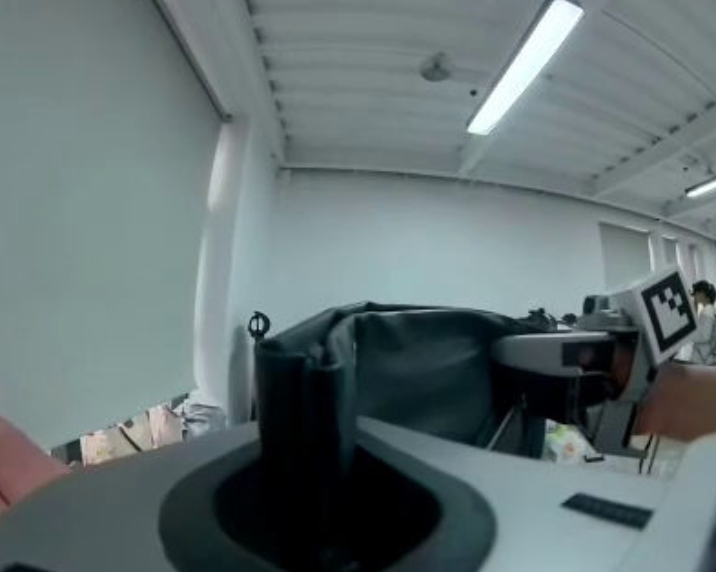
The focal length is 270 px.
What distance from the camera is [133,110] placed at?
0.838 m

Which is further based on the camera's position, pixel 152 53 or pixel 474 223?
pixel 474 223

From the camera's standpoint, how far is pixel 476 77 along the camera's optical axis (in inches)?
69.99

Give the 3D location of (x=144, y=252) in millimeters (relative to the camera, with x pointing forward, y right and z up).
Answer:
(1066, -1005, 161)

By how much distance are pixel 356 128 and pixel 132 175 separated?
2153mm

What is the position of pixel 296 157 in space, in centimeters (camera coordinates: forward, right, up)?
(276.1, -64.3, 140.3)

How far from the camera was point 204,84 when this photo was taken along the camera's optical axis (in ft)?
4.517

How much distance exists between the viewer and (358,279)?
113.69 inches

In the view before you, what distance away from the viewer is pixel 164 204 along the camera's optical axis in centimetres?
119.6

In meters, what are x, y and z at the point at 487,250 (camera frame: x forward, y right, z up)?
(3.079, 1.491, 0.400)

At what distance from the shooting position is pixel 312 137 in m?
2.621

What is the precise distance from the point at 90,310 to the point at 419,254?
9.293ft

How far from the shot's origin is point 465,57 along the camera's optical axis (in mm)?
1599

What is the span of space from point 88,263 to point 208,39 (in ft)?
4.700

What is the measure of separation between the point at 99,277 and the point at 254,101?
66.02 inches

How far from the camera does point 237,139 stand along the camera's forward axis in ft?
5.878

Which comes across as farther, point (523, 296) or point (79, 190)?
point (523, 296)

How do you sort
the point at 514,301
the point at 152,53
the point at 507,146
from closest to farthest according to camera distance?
1. the point at 152,53
2. the point at 507,146
3. the point at 514,301

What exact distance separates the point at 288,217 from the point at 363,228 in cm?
82.1

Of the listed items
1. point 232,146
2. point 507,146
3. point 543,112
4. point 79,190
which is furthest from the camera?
point 507,146

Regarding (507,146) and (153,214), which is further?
(507,146)

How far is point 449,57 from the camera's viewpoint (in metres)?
1.327

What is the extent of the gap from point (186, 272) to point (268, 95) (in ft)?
5.230
